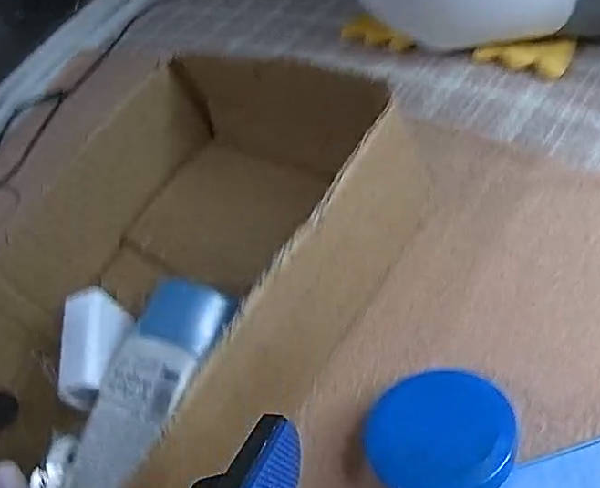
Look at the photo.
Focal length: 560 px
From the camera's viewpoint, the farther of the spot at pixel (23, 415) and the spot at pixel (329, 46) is the spot at pixel (329, 46).
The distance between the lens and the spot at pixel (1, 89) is 54.5 centimetres.
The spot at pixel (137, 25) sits 54.1 centimetres from the camera.
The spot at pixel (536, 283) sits 19.9 centimetres from the camera.
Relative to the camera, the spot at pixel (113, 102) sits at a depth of 44.3 centimetres.
